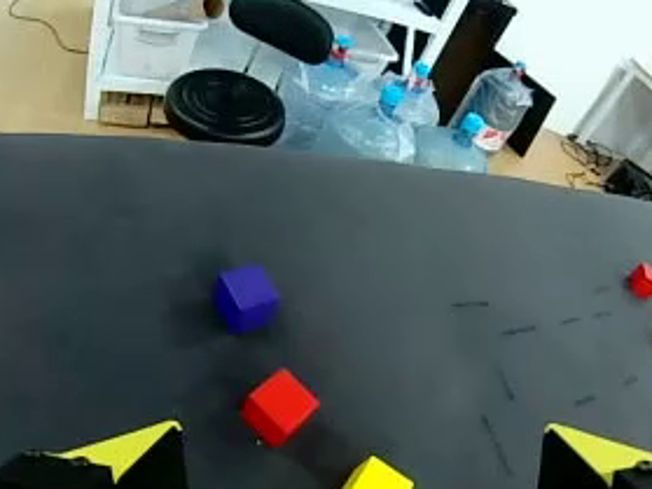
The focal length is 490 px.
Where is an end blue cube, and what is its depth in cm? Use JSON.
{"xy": [248, 298], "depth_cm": 30.2}
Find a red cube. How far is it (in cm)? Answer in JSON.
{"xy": [279, 405], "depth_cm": 26.1}
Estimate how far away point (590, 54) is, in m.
2.442
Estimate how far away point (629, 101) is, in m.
2.751
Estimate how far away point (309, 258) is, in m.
0.386
